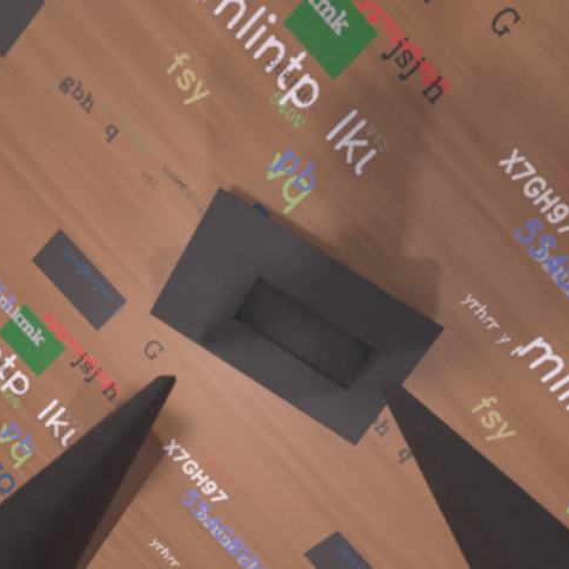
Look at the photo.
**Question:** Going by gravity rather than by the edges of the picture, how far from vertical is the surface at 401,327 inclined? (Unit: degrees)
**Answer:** 90

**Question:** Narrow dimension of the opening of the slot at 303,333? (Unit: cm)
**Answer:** 2

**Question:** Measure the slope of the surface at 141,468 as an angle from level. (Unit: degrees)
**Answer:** 90

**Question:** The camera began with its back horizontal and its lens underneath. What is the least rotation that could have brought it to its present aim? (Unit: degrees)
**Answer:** 8

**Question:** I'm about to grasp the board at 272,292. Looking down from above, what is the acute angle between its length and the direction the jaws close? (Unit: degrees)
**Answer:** 31

